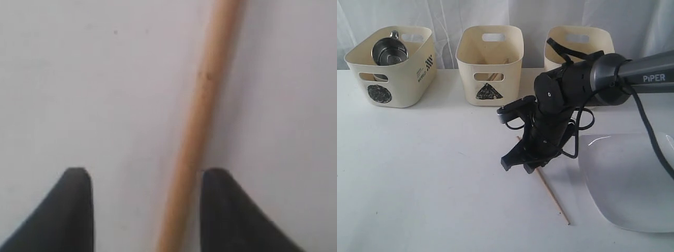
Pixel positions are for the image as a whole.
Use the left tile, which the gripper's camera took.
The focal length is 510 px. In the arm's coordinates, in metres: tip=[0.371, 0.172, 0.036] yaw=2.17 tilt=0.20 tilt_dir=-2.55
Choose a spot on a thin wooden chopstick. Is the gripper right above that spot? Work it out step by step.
Thin wooden chopstick: at (214, 48)
Going straight down, the gripper lands at: (142, 185)
Gap right in the image: about 0.020 m
Gap up in the image: about 0.042 m
Image right, in the arm's axes = (cos(yaw), sin(yaw)) = (cos(2.17), sin(2.17)) = (-0.564, 0.826)
Image up, in the arm's axes = (-sin(yaw), cos(yaw)) = (-0.826, -0.564)
Move = gap right * image right + gap up * image up = 0.020 * (-0.564, 0.826) + 0.042 * (-0.826, -0.564) = (-0.046, -0.007) m
Target = tip + move = (0.371, 0.172) + (-0.046, -0.007) = (0.325, 0.165) m
Distance to move = sqrt((-0.046)^2 + (-0.007)^2) = 0.047 m
Lined up (within 0.02 m)? 0.047 >= 0.02, so no
